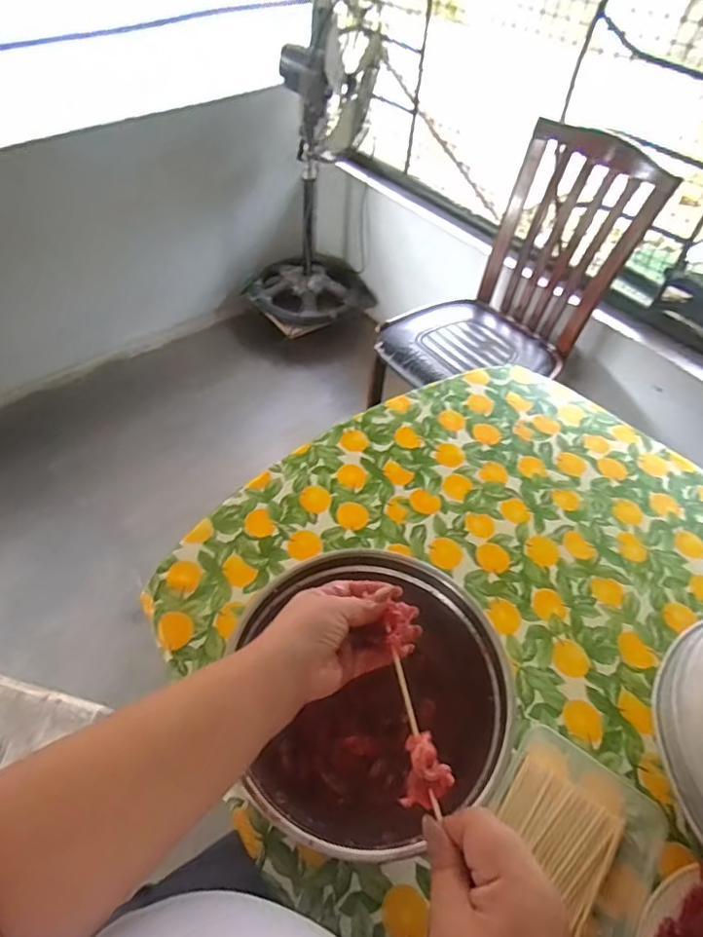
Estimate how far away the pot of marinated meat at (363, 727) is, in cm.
57.3
